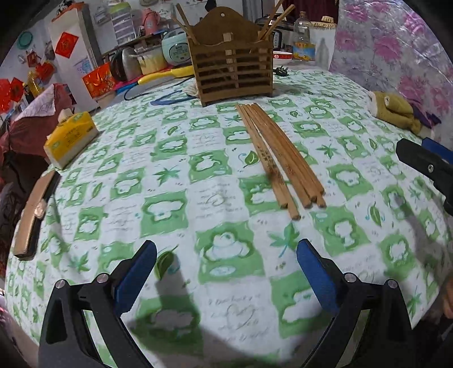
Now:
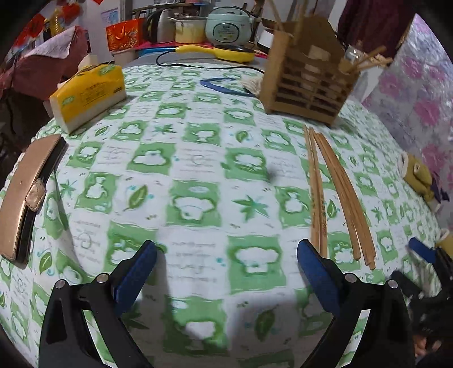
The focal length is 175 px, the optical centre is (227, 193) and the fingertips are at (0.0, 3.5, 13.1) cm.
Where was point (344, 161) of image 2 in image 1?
[280, 117]
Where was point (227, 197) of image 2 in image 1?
[150, 173]
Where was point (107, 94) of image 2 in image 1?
[83, 134]
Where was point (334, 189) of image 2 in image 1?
[259, 141]
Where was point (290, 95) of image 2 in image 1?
[215, 83]
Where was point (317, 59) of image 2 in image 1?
[222, 43]
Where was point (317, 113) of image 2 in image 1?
[249, 88]
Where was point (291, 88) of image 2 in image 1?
[212, 77]
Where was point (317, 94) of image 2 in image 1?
[241, 72]
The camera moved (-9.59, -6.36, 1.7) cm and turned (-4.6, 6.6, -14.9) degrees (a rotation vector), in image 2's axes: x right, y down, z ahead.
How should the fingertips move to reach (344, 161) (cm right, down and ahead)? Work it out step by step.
In image 1: (280, 117)
Lens distortion: too large to triangulate
Depth ≈ 21.9 cm
Right of the camera ≈ 17.9 cm
Down from the camera ≈ -4.8 cm
Offset = (right, down, depth) − fingertips = (17.9, -4.8, 21.9) − (0.0, 3.5, 13.1) = (17.9, -8.3, 8.8) cm
Between the fingers? no
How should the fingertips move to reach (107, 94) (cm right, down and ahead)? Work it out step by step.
In image 1: (83, 134)
Lens distortion: too large to triangulate
Depth ≈ 18.6 cm
Right of the camera ≈ -18.3 cm
Down from the camera ≈ -14.9 cm
Offset = (right, down, depth) − fingertips = (-18.3, -14.9, 18.6) − (0.0, 3.5, 13.1) = (-18.3, -18.4, 5.5) cm
Between the fingers? no
